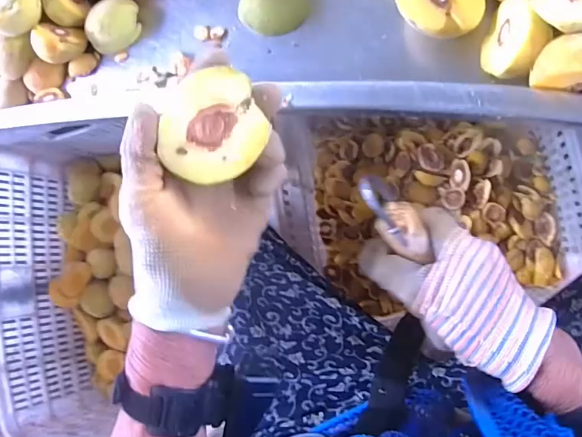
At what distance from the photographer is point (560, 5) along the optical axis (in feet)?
0.81

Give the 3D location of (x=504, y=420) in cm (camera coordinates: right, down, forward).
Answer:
(12.3, 11.5, 23.3)

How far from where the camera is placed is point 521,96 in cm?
27.6

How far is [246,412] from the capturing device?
0.30 m

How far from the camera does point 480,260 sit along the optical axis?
0.830 feet

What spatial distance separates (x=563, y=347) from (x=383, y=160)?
0.42 metres

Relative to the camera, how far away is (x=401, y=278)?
0.27 m

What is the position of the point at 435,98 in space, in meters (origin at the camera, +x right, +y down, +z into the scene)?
(0.095, -0.080, 0.296)

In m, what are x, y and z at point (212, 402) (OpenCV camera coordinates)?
(-0.052, 0.121, 0.293)

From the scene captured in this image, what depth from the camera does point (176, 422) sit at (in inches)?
10.47

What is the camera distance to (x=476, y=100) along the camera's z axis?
0.28m

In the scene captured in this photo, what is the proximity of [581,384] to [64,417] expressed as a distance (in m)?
0.83

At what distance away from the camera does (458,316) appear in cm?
25.1

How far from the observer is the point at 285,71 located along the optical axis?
39.3 centimetres
